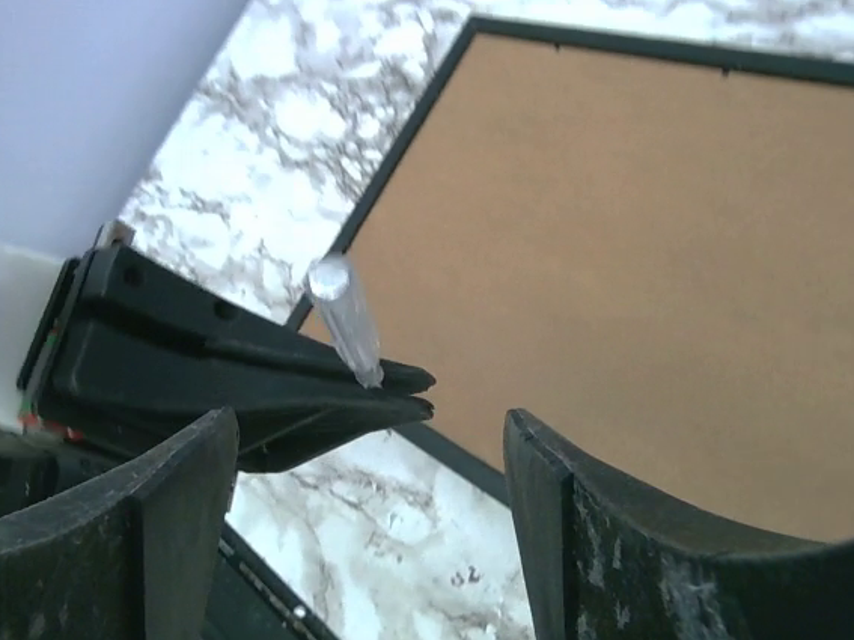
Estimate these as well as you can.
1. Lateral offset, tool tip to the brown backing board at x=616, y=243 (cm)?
15.4 centimeters right
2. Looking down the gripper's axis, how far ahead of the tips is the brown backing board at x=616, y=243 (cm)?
22.2 centimeters
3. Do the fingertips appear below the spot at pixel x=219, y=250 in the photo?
yes
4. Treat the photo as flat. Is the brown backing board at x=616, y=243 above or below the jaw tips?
above
